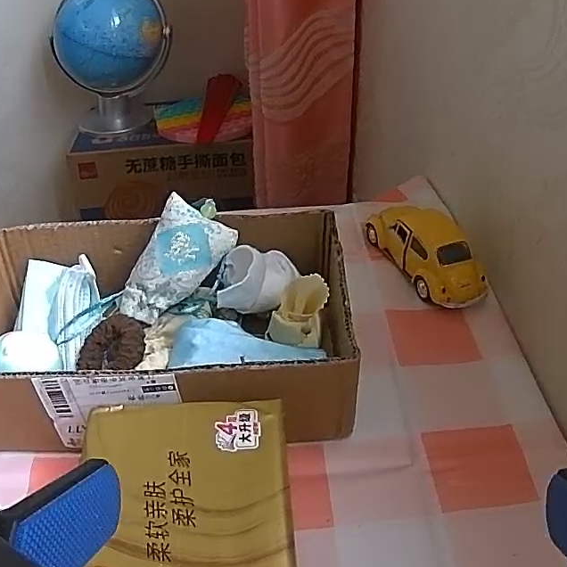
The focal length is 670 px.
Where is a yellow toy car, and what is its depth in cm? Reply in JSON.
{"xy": [431, 254], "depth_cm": 45.4}
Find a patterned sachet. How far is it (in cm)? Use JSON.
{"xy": [175, 261], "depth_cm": 36.9}
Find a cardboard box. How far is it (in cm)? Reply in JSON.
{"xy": [341, 382], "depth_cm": 33.5}
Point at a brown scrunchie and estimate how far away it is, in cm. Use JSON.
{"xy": [111, 343], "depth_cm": 35.8}
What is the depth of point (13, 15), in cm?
108.7
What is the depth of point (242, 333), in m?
0.356
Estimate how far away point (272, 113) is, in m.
0.885
